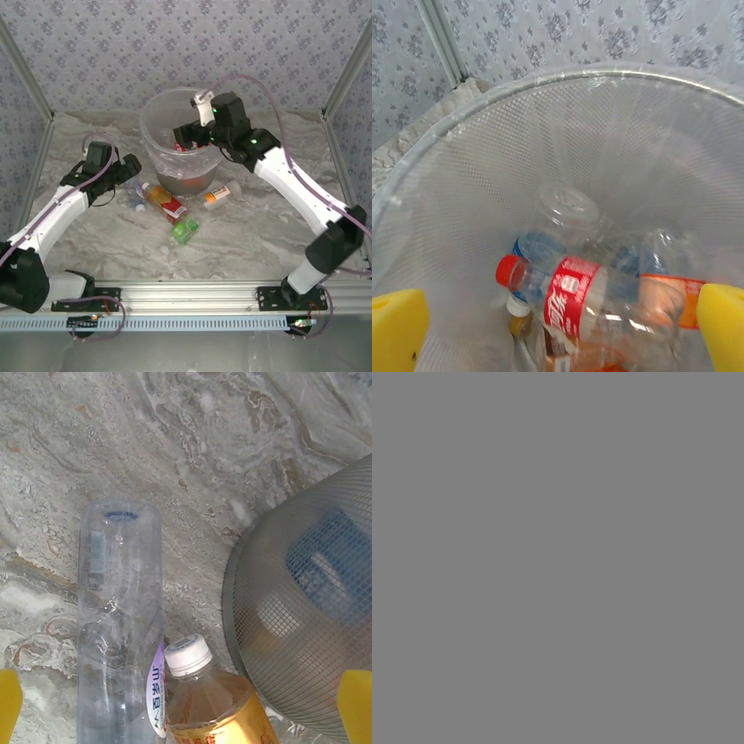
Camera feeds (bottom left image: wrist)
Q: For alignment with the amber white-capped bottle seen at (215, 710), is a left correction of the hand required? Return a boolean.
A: false
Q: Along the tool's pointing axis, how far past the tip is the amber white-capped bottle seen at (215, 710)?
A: 2.9 in
